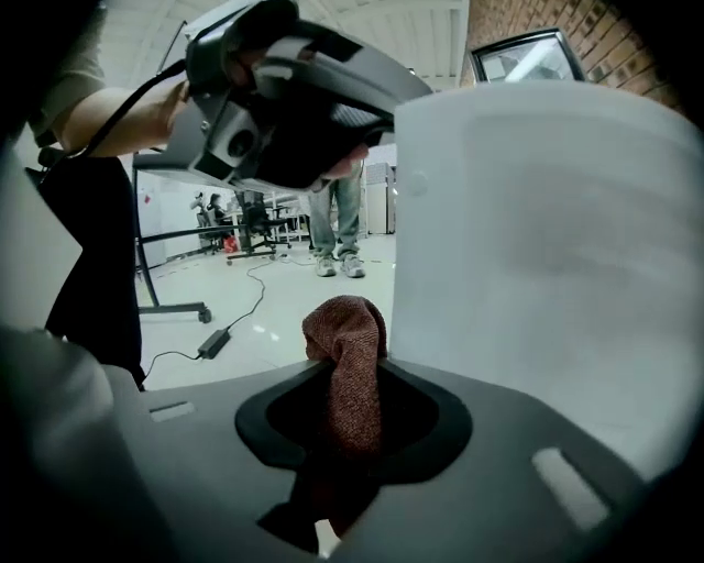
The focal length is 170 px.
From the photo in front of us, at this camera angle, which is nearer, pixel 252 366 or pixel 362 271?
pixel 252 366

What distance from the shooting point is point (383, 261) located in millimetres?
1459

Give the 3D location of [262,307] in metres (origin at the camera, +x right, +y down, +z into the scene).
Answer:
(-0.424, 0.140, 0.697)

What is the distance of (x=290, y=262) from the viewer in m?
1.538

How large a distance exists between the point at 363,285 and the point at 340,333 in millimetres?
840

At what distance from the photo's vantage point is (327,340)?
10.1 cm

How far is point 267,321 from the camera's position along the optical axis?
589 mm

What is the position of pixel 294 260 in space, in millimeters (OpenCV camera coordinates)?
(-614, -172, 1618)

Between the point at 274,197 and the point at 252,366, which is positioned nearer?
the point at 252,366

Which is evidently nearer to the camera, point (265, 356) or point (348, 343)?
point (348, 343)

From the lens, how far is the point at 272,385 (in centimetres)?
6.2

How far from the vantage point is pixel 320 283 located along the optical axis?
988 millimetres

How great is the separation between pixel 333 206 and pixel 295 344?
2.954 feet

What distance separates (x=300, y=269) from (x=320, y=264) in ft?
0.827

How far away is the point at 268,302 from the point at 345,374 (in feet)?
2.563

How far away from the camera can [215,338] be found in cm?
42.6

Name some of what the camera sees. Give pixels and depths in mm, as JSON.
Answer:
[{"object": "reddish-brown cloth", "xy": [345, 353], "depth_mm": 90}]

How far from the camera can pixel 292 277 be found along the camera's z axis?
110.8 cm
